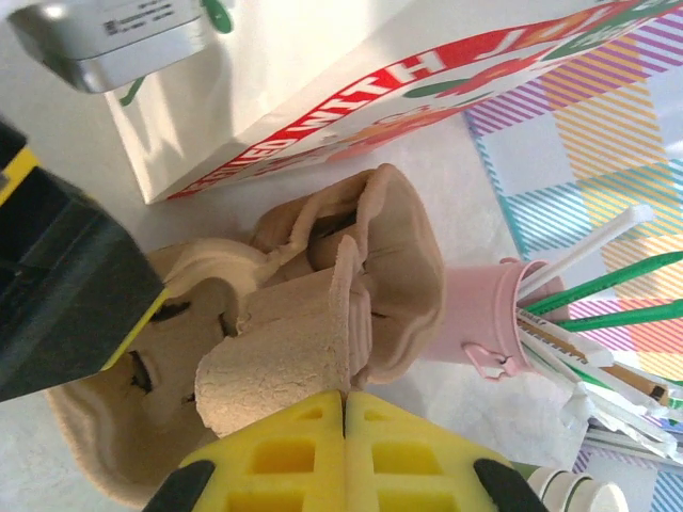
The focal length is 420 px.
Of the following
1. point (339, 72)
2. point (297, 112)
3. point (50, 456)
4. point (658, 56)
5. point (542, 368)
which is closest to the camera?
point (339, 72)

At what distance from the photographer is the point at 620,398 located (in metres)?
0.263

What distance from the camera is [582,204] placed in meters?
0.500

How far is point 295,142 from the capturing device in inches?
7.27

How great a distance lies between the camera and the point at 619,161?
0.452 metres

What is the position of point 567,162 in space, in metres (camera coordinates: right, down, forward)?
(0.269, -0.111, 0.485)

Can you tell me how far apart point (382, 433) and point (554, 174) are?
517 mm

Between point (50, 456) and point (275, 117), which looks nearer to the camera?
point (275, 117)

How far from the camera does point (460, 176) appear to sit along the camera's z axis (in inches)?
18.87

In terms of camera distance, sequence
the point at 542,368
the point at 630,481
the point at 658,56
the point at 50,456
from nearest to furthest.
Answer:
1. the point at 50,456
2. the point at 542,368
3. the point at 658,56
4. the point at 630,481

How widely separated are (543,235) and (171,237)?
0.477 m

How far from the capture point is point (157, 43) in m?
0.120

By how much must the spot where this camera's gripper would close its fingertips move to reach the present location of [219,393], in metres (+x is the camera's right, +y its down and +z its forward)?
(-0.037, 0.006, 0.034)

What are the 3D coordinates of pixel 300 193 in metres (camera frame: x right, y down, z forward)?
(-0.029, -0.051, 0.336)

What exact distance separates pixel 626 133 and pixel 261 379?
480 mm

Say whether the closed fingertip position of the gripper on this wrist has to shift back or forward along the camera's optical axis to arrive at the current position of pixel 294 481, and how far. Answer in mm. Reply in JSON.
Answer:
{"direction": "back", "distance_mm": 34}

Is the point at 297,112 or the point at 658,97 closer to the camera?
the point at 297,112

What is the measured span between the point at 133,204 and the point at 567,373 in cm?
29.6

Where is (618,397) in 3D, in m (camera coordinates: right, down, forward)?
(0.179, 0.089, 0.264)

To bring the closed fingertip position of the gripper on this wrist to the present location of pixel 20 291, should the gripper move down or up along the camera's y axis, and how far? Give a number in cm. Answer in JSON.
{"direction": "up", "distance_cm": 2.6}

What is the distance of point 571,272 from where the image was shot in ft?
1.837

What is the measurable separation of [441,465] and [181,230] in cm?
24.5

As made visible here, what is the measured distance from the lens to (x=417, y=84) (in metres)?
0.140

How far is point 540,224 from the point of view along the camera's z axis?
548mm

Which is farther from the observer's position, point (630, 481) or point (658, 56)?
point (630, 481)

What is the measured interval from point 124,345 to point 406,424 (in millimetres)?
104

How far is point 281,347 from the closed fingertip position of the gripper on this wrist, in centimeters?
3.5
